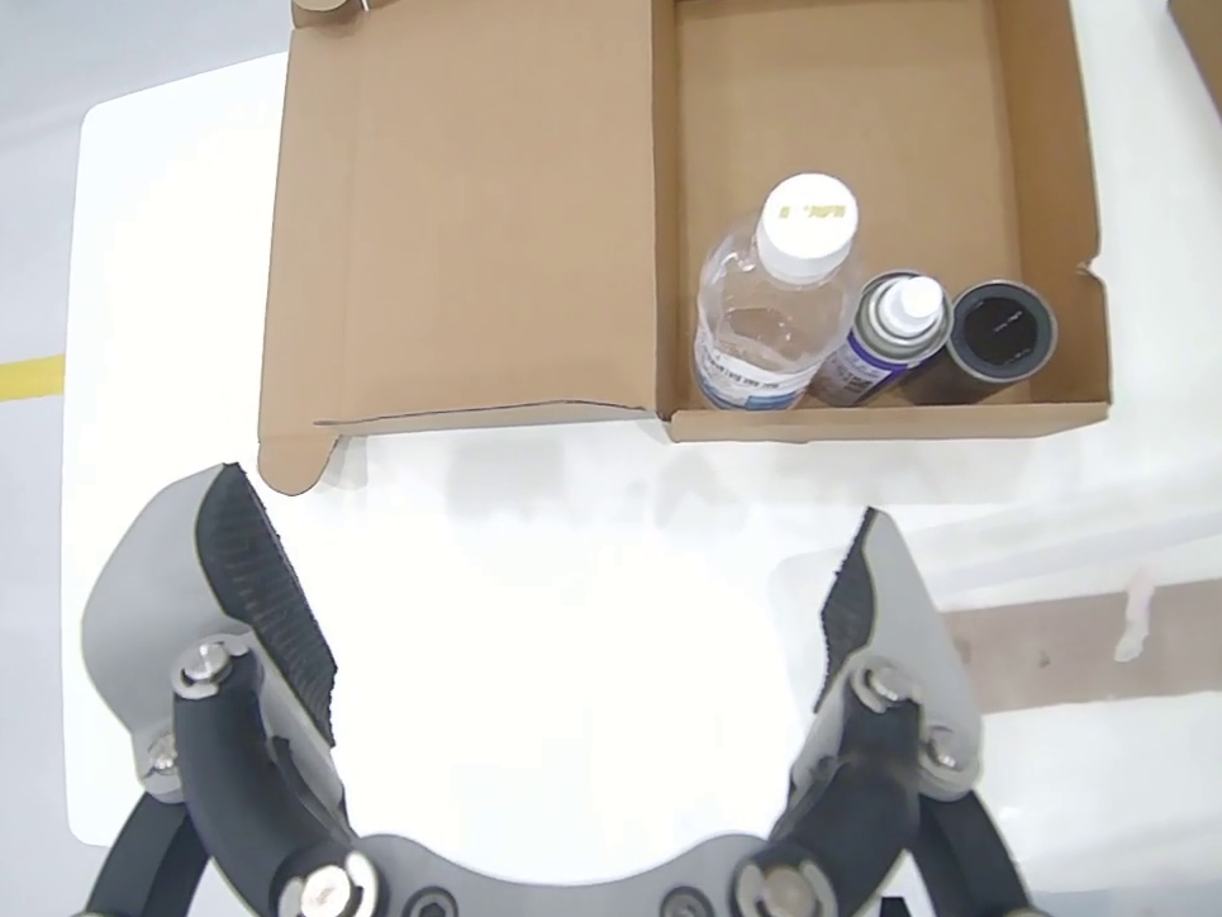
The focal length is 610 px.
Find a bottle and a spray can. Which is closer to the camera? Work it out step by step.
Bottle: at (775, 298), depth ~ 21.8 cm
Spray can: at (890, 336), depth ~ 26.3 cm
Depths: 21.8 < 26.3
Closer to the camera: bottle
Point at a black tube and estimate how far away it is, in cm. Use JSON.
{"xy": [1002, 336], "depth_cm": 29.5}
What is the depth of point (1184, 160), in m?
0.33
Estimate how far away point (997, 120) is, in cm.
35.2
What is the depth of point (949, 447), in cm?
34.8
